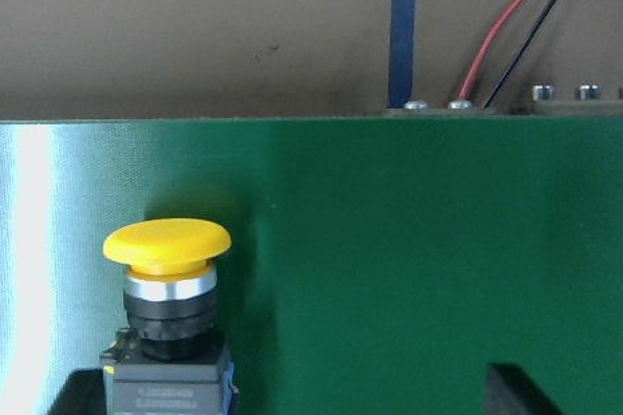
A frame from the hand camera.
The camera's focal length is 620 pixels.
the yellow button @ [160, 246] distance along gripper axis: 3.2 cm
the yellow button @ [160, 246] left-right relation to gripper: left
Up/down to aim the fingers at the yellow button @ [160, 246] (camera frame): up
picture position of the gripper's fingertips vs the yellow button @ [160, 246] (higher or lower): lower
